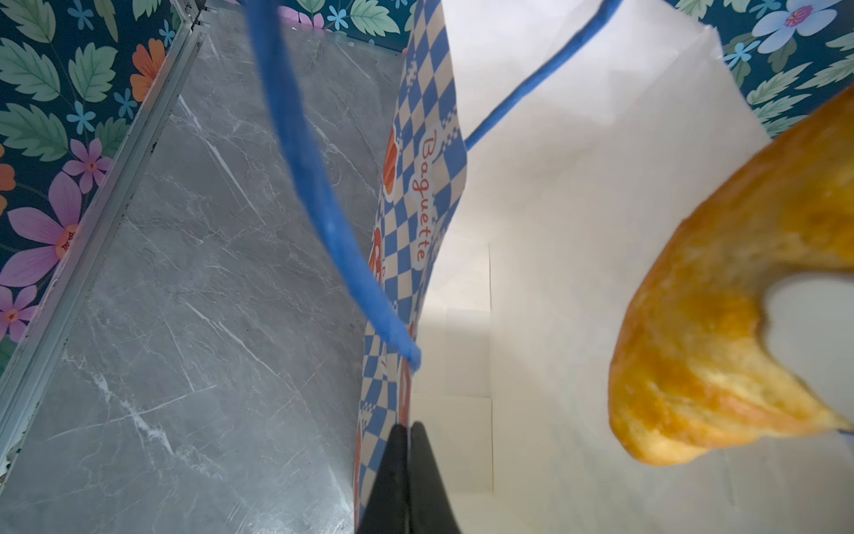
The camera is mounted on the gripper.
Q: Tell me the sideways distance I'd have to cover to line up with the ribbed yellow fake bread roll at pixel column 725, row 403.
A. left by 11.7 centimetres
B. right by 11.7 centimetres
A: B
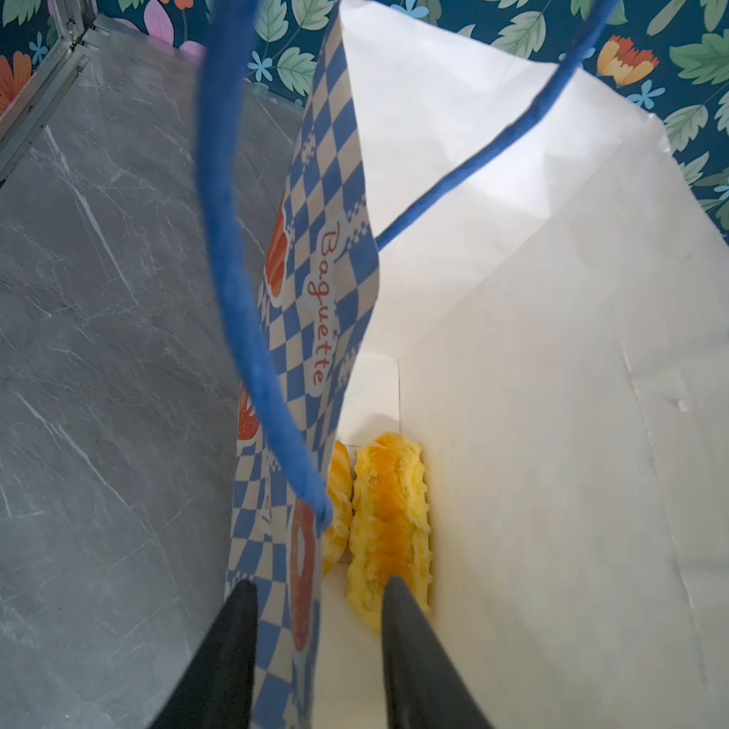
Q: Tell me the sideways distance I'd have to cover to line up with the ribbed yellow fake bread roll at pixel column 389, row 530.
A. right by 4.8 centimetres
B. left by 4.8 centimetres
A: A
